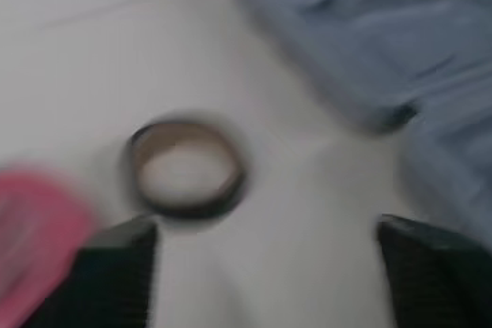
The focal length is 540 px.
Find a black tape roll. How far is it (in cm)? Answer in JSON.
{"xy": [162, 135], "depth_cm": 20.2}
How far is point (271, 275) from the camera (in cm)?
16.7
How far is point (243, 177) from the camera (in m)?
0.192
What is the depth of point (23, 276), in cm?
14.6
